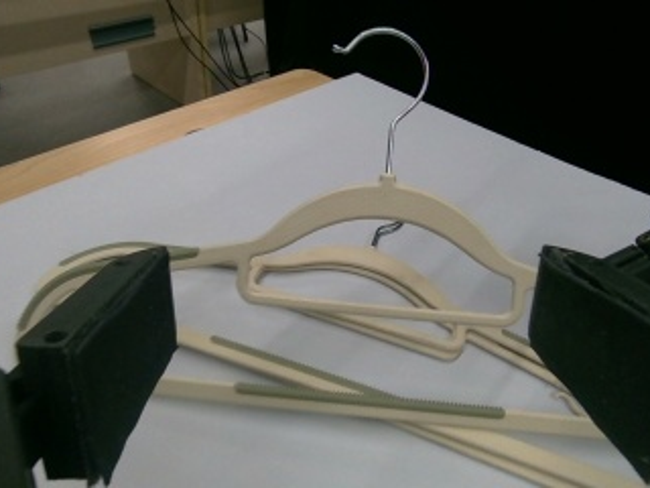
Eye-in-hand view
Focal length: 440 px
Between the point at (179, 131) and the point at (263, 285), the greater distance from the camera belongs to the point at (179, 131).
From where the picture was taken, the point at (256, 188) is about sixteen inches away.
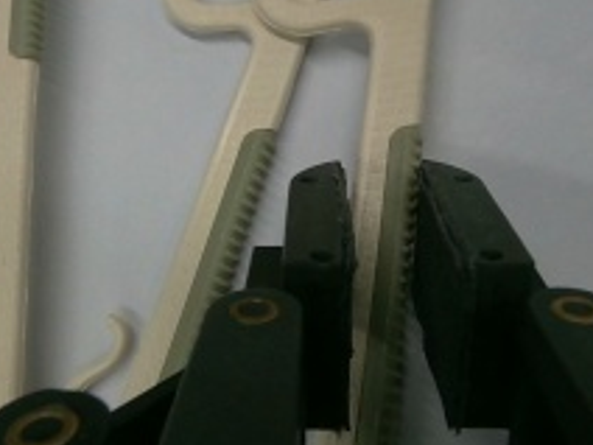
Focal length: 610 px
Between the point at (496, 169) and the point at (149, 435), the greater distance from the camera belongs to the point at (496, 169).
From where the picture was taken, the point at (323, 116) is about four inches away.
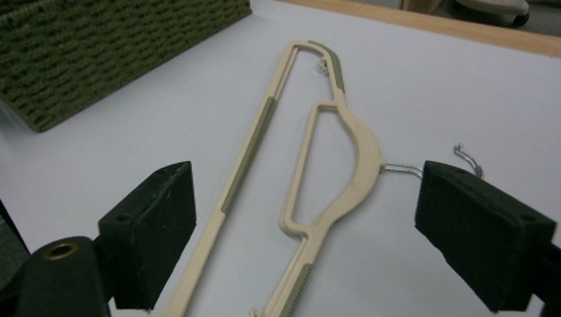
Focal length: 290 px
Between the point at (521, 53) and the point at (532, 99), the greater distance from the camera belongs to the point at (521, 53).
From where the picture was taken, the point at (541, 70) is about twelve inches away.
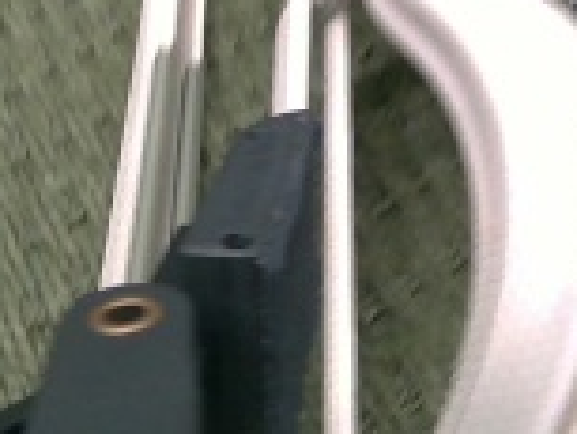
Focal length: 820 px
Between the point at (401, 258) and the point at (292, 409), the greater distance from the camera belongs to the point at (401, 258).
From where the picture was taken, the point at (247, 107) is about ten inches away.
